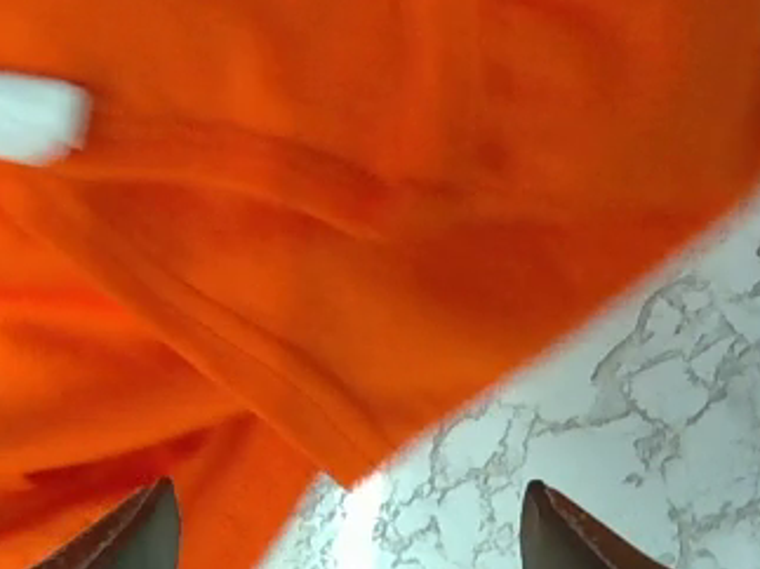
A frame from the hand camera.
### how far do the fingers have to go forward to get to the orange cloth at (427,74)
0.079 meters

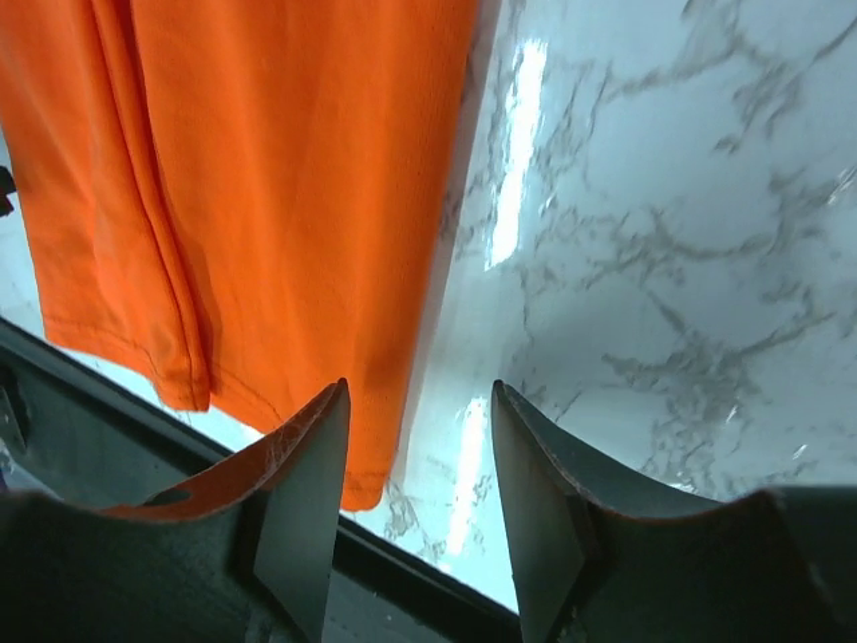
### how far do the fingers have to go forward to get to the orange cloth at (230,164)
0.068 meters

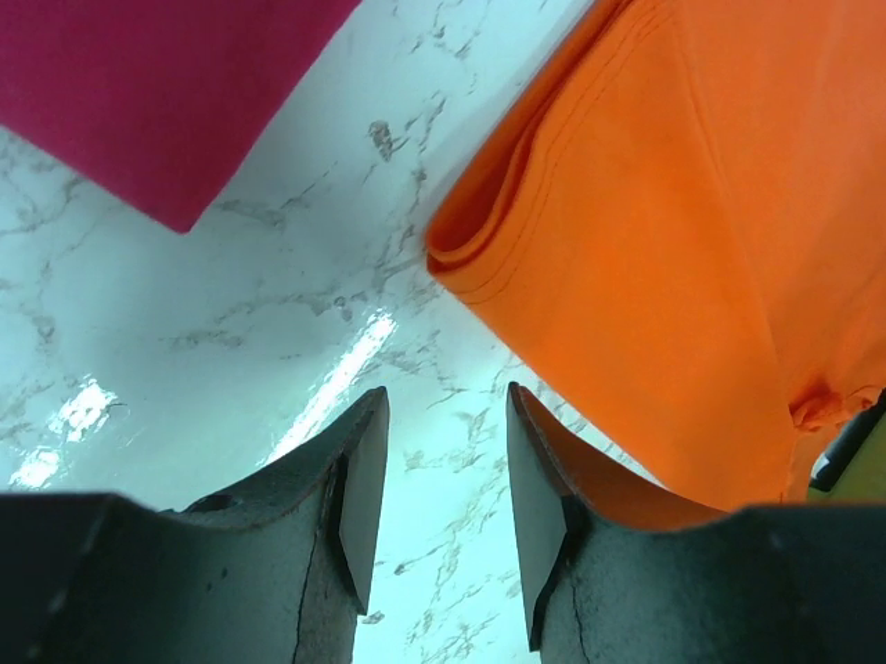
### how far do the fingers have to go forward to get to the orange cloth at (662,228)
0.095 meters

